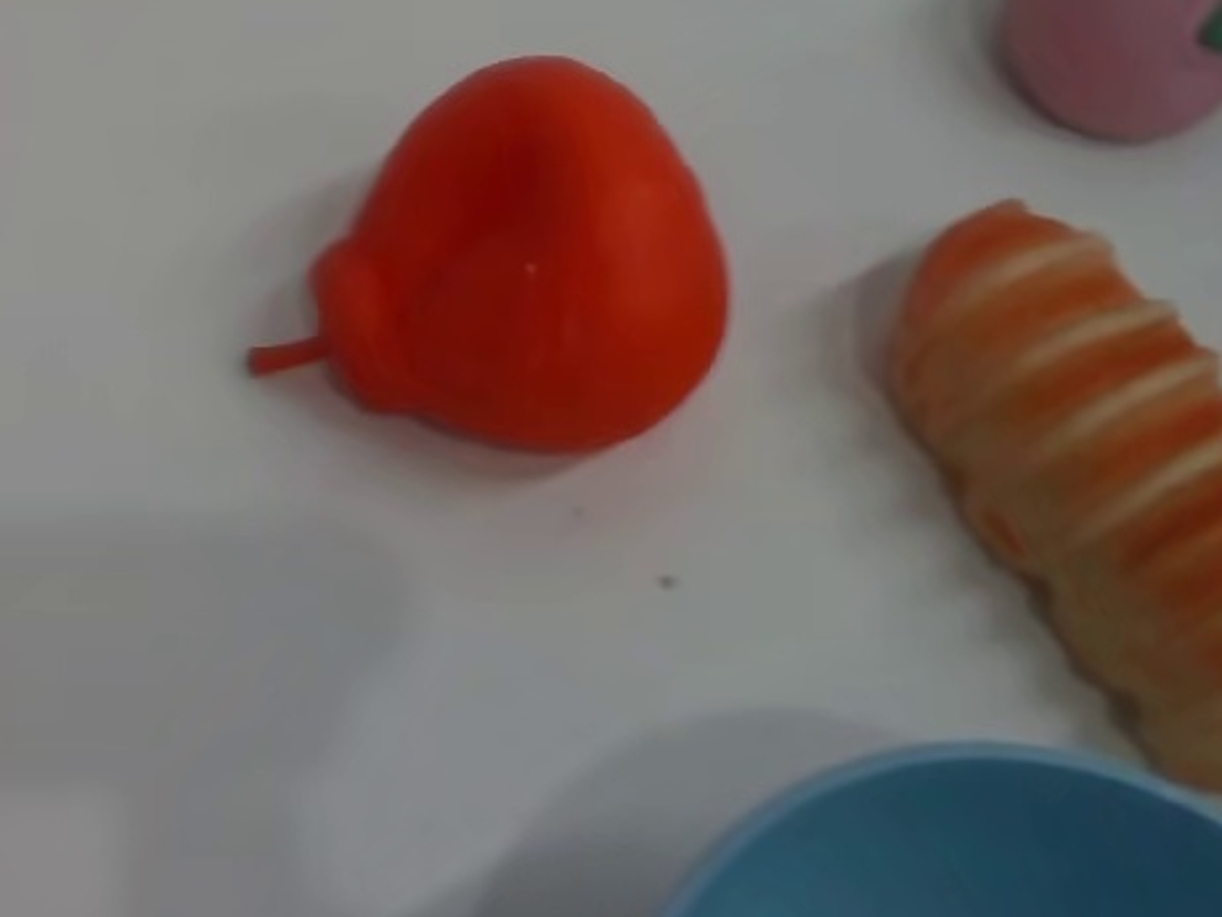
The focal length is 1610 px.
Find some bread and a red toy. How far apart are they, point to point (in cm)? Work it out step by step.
Bread: pixel (1125, 488), depth: about 32.9 cm
Red toy: pixel (528, 290), depth: about 31.5 cm
Difference across the image: about 12.7 cm
Depth difference = 32.9 - 31.5 = 1.4 cm
Distance = sqrt(difference across the image^2 + depth difference^2) = sqrt(12.7^2 + 1.4^2) = 12.8 cm
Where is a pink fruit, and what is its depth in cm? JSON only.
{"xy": [1133, 6], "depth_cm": 39.8}
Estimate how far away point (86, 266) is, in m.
0.365
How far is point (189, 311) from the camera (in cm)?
36.4
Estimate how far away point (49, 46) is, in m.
0.393
